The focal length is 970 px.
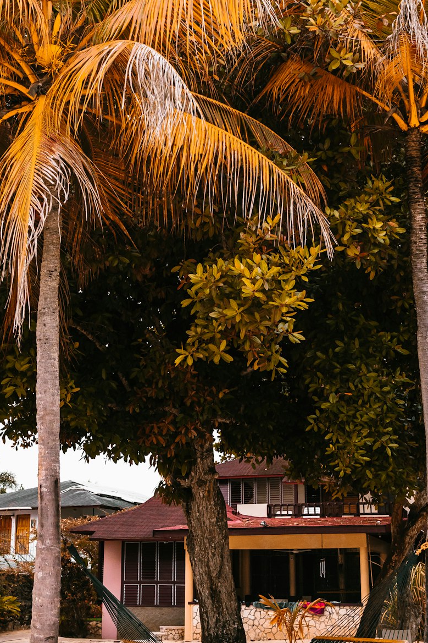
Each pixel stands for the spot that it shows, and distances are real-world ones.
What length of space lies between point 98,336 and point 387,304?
290 cm

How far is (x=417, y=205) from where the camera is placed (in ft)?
26.9

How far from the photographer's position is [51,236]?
7182mm

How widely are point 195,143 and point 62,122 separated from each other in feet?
3.80

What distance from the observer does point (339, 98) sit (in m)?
8.23

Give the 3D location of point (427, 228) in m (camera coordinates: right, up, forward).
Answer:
(2.14, 0.94, 9.71)

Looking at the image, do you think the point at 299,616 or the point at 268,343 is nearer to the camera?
the point at 268,343

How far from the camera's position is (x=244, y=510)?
21931 mm

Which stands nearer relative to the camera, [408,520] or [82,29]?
[82,29]

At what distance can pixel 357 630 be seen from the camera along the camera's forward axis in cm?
871

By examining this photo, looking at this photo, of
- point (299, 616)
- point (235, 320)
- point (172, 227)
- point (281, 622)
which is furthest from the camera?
point (299, 616)

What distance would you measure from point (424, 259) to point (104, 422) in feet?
12.8

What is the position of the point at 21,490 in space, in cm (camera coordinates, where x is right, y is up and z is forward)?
(-729, -640, 3704)

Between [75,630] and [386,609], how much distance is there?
13.9 metres

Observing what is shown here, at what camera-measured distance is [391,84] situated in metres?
7.79

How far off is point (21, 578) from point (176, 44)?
17.9 m

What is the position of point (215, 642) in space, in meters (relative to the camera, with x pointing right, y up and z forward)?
(0.02, -3.63, 11.12)

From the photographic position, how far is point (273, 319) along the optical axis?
24.0ft

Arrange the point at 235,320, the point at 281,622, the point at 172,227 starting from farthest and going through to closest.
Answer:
the point at 281,622 → the point at 172,227 → the point at 235,320

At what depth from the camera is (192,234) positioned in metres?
8.41

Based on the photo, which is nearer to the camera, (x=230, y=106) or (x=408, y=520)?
(x=230, y=106)

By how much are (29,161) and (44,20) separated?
131cm

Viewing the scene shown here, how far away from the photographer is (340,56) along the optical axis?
7.61m
